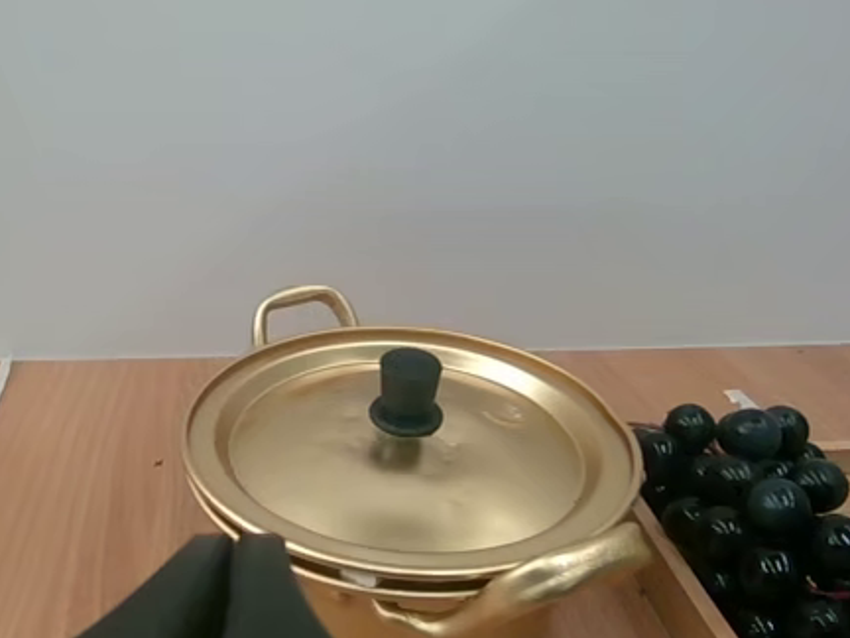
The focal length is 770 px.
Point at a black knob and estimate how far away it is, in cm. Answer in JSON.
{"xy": [408, 392], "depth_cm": 27.8}
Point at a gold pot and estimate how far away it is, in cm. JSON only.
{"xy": [408, 499], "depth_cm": 25.4}
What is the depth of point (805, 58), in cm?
43.0
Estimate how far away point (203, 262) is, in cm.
46.7
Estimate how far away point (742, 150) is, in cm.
45.5
